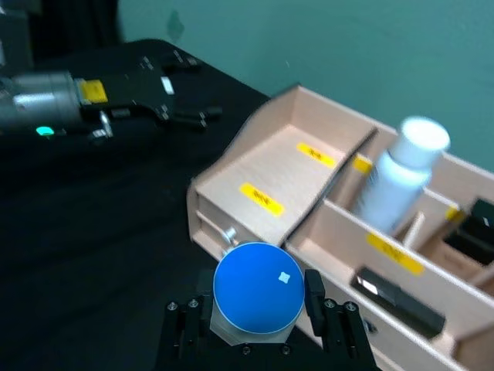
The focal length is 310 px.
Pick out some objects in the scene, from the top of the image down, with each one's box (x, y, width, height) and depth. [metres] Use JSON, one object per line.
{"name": "wooden organizer box", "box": [188, 87, 306, 284], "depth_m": 0.354}
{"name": "white bottle", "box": [352, 117, 98, 117], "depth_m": 0.235}

